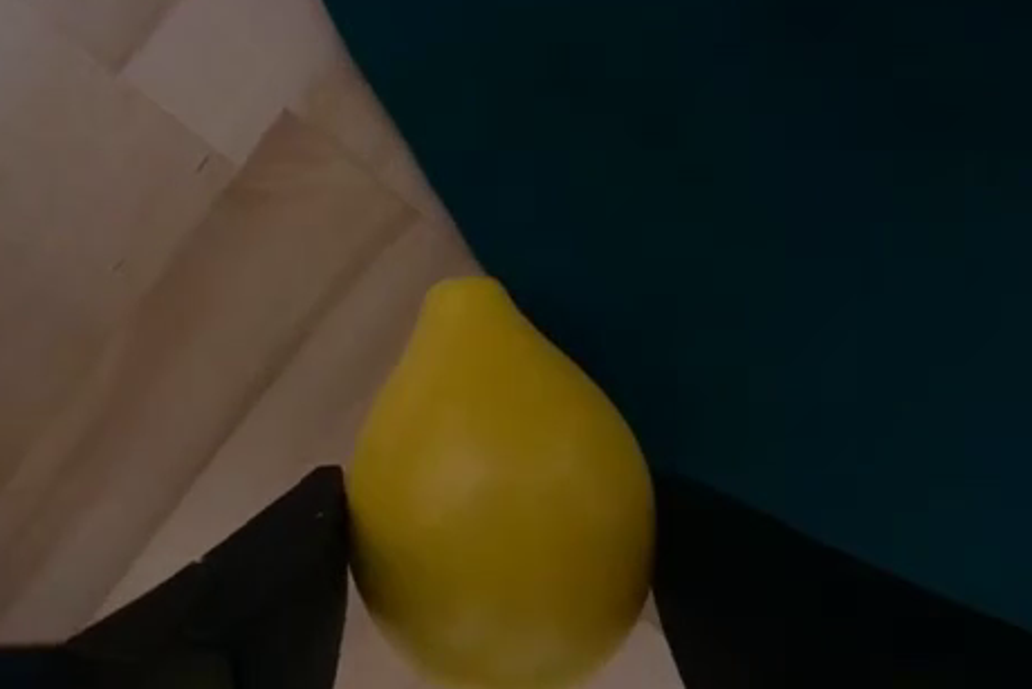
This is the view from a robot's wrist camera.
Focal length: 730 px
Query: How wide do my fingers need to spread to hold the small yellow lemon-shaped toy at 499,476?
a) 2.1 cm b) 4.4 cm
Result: b
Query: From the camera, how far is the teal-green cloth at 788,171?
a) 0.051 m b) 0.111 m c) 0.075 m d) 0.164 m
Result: b
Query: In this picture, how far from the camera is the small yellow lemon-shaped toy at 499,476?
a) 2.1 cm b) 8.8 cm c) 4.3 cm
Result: b
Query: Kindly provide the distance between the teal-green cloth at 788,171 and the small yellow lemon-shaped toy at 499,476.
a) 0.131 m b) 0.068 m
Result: b
